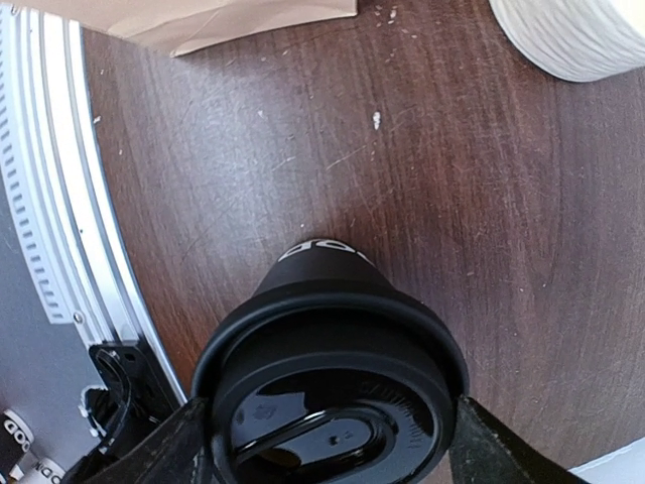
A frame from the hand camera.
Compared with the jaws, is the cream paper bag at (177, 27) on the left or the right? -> left
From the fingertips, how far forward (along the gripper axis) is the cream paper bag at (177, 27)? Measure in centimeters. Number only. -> 9.6
